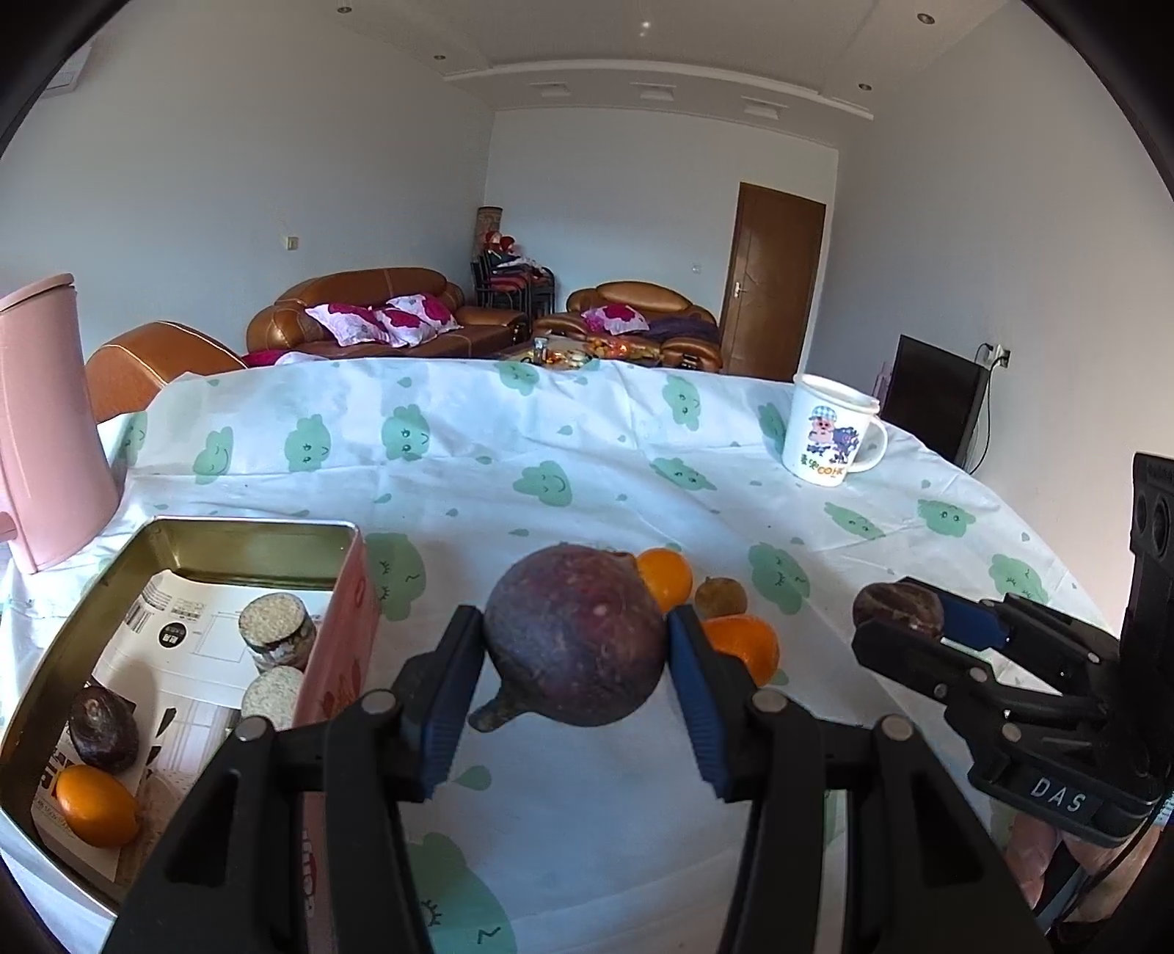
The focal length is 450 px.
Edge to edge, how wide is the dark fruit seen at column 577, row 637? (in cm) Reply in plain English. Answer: A grasp on the dark fruit seen at column 577, row 637 requires a jaw opening of about 4 cm.
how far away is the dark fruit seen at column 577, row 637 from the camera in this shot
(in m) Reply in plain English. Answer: The dark fruit seen at column 577, row 637 sits 0.10 m from the camera.
